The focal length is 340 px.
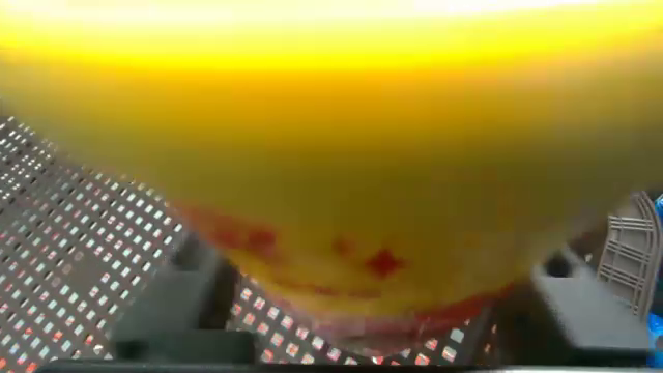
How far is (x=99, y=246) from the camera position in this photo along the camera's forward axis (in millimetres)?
272

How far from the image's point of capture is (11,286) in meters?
0.26

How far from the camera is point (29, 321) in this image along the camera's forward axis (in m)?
0.25

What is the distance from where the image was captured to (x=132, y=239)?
272mm

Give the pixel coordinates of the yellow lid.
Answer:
(332, 155)

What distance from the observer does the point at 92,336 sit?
0.24 m

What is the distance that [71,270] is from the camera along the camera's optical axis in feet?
0.86

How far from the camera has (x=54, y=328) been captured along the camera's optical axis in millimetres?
242

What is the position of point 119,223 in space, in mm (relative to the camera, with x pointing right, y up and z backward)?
(-178, -27, -282)

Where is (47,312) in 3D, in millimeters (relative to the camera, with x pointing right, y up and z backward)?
(-212, -90, -249)

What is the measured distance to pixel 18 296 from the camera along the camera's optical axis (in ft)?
0.85
